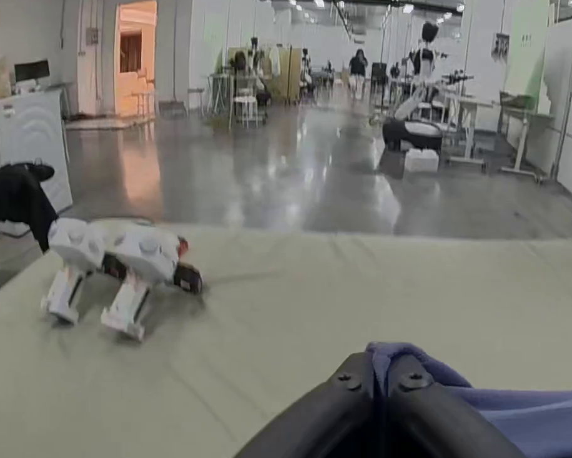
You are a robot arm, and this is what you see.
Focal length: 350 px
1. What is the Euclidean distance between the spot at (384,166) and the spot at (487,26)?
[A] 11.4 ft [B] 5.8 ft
A
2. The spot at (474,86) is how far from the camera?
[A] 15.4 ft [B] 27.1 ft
A
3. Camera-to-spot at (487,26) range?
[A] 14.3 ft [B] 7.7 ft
A
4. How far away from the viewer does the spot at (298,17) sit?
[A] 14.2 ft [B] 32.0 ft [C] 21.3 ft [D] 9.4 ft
C
